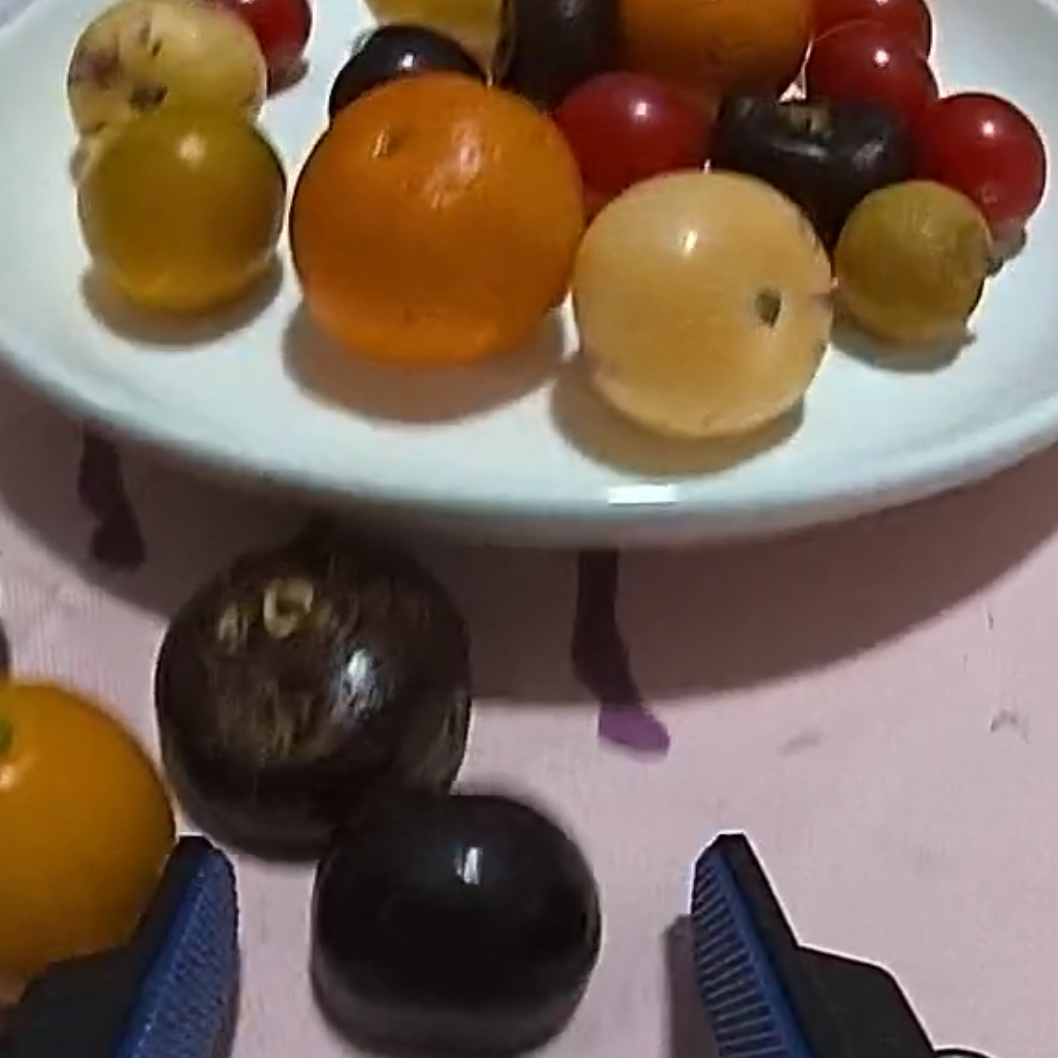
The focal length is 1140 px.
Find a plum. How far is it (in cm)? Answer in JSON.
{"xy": [455, 922], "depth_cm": 11.5}
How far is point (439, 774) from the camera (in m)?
0.142
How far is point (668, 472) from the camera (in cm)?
17.1
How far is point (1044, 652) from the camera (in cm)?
15.8
